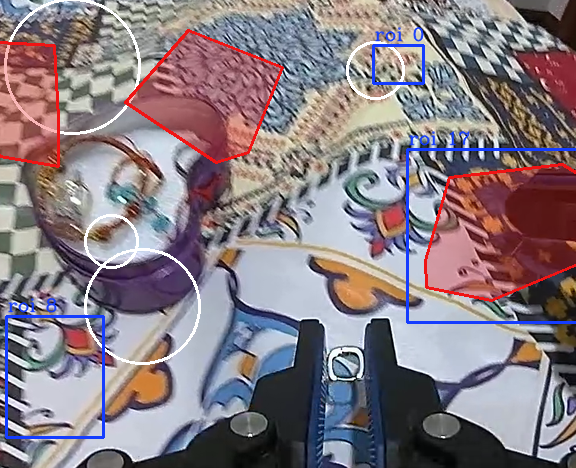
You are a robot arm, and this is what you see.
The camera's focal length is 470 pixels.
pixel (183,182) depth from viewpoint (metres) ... 0.20
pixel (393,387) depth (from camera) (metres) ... 0.09
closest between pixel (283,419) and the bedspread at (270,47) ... pixel (283,419)
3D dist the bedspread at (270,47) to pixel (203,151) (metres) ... 0.12
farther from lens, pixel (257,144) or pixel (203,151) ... pixel (257,144)
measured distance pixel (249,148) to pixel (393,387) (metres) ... 0.17
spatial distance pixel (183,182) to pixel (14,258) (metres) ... 0.09
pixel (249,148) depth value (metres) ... 0.24
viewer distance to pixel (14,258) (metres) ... 0.20
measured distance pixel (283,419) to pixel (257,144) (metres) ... 0.18
